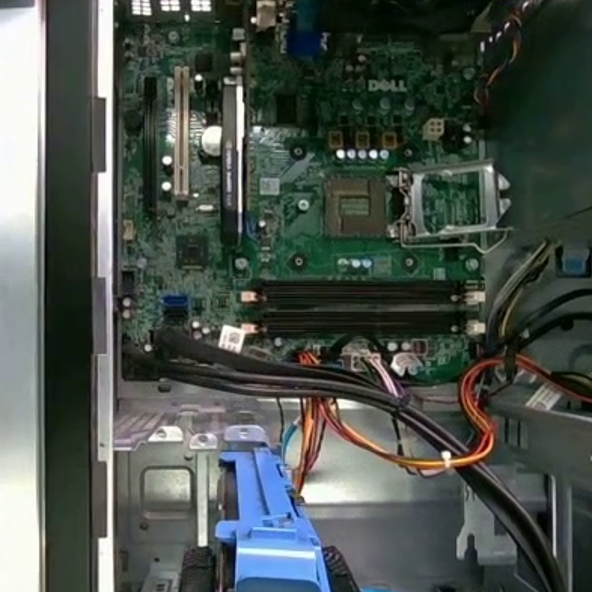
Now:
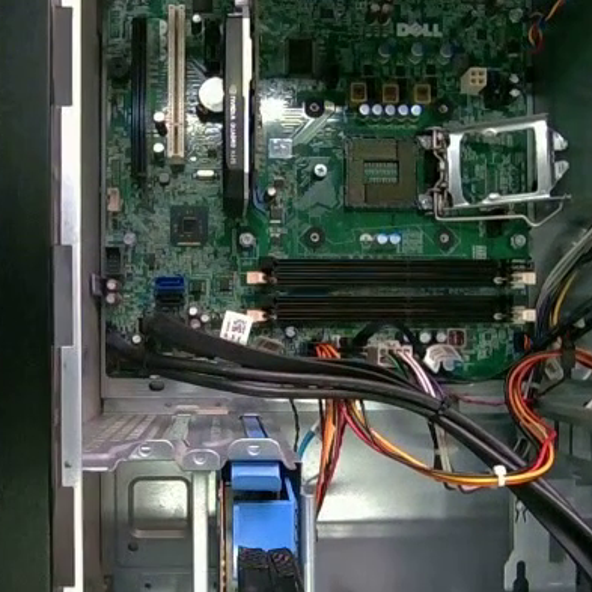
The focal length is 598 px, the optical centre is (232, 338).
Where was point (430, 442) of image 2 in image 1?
[393, 434]
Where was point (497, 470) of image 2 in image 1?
[444, 455]
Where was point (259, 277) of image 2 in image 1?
[252, 296]
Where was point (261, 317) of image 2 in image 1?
[253, 329]
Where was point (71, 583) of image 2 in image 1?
[105, 535]
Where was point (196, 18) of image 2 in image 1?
[198, 78]
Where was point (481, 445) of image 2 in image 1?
[434, 436]
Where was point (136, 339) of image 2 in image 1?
[147, 348]
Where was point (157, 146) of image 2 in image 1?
[165, 185]
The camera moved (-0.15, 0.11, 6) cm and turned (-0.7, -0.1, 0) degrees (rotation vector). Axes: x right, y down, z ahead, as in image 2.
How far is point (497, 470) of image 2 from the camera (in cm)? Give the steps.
Match in image 1: (444, 455)
Lens distortion: small
Without the rotation = (444, 455) rotated by (0.7, 0.1, 0) degrees = (445, 448)
Disparity in x = 445 − 497 = -52 px
Pixels from centre = 445 − 232 = 213 px
Depth = (focal length × move right − pixels from centre × move ahead) ÷ disparity = (598 × (-0.15) − 213 × 6) ÷ (-52) = (-89.7 − 1278) ÷ (-52) = -1367.7 ÷ (-52) = 26.3 cm
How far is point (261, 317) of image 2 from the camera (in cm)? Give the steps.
Match in image 1: (253, 329)
Lens distortion: small
Without the rotation = (253, 329) rotated by (0.7, 0.1, 0) degrees = (254, 322)
Disparity in x = 254 − 261 = -7 px, too small to triangulate
Depth by eye ≈ 32.1 cm
